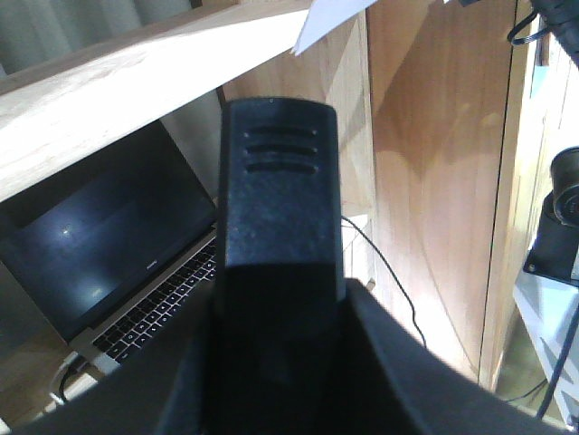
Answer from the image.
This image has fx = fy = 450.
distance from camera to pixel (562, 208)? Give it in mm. I'd estimate 506 millimetres.
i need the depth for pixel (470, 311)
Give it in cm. 91.0 centimetres.
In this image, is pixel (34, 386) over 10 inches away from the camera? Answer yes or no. Yes
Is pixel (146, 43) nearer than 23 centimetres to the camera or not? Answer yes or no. No
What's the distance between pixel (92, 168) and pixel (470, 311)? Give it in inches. Close to 29.8 inches.
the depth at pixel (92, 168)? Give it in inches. About 25.1 inches from the camera.
